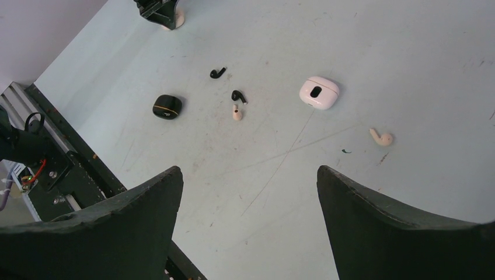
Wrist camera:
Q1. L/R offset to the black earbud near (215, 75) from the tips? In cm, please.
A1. left 6.1

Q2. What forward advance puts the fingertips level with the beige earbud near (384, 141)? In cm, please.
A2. 12.4

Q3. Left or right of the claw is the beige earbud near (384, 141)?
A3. right

